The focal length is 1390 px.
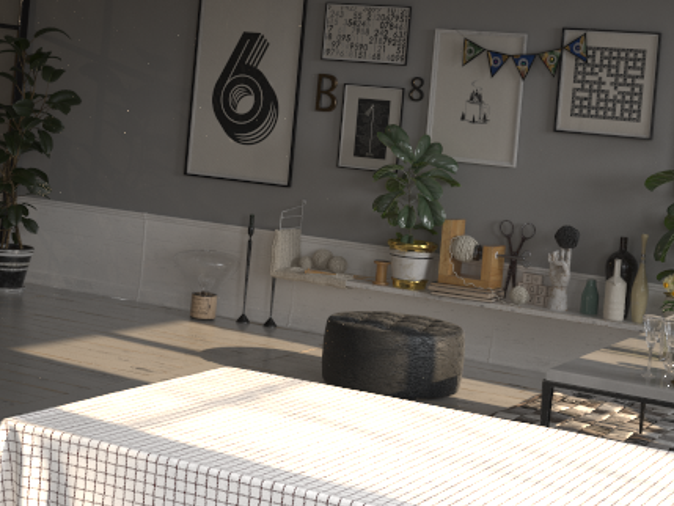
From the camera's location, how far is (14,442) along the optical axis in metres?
2.64

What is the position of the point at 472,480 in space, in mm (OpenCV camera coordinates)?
(241, 400, 2527)

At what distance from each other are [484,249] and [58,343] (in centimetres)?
245

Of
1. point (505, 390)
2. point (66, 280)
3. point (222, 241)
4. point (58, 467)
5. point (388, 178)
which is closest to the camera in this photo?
point (58, 467)

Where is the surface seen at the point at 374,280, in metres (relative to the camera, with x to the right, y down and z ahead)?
(0.23, 0.16, 8.41)

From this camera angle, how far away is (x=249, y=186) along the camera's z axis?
905 cm

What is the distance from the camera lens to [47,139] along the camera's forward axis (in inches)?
362

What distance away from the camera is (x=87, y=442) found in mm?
2562

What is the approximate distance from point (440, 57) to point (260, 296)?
197cm

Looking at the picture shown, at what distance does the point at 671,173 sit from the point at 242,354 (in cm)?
257

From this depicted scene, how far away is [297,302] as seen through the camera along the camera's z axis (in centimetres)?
892

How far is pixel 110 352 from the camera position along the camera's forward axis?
7580mm

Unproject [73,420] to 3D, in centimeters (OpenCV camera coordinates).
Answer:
(-50, 32, 270)

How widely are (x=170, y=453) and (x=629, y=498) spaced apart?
0.81 metres

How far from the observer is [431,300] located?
27.9ft

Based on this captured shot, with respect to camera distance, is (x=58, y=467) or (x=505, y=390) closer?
(x=58, y=467)

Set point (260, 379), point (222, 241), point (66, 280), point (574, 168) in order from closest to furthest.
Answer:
point (260, 379) < point (574, 168) < point (222, 241) < point (66, 280)

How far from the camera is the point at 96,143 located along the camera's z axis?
9608 millimetres

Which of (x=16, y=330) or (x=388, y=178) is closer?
(x=16, y=330)

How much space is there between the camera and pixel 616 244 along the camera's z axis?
794cm

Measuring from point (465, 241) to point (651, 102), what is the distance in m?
1.32

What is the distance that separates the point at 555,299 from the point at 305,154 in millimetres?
1922

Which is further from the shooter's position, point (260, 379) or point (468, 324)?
point (468, 324)
